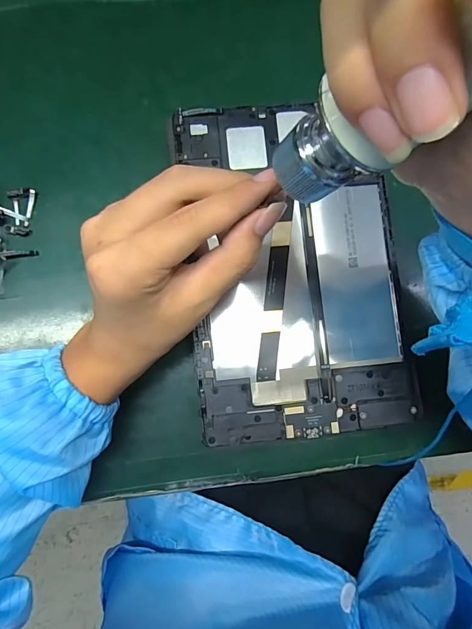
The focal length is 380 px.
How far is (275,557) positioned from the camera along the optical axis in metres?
0.35

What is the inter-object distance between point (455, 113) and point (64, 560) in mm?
1175

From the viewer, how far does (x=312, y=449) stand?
283mm

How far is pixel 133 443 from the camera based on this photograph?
28.1cm

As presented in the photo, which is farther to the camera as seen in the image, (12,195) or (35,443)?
(12,195)

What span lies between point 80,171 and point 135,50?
10.9 centimetres

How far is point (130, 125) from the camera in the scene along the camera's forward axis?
0.991ft

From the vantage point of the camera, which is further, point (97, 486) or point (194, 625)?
point (194, 625)

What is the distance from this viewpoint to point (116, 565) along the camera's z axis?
15.87 inches

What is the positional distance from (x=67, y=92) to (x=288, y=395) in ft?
0.95

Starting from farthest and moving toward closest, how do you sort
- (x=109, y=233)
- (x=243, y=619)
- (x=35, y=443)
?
1. (x=243, y=619)
2. (x=35, y=443)
3. (x=109, y=233)

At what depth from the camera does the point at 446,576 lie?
34.5cm

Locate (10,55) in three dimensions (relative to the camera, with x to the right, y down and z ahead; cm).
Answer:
(-18.1, -20.8, 30.2)

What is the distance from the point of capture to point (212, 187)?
17.2 centimetres

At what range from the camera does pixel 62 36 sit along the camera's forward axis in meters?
0.31

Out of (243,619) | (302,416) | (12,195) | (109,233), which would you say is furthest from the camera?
(243,619)

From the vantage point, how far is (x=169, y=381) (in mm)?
288

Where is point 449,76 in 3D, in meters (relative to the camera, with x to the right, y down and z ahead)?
(0.045, -0.050, 0.081)

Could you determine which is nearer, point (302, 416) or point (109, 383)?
point (109, 383)

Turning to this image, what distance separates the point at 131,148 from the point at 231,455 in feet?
0.83

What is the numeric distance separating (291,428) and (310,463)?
0.153 feet

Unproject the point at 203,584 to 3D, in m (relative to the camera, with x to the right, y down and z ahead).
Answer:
(-0.033, 0.273, 0.371)

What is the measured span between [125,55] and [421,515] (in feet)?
1.78
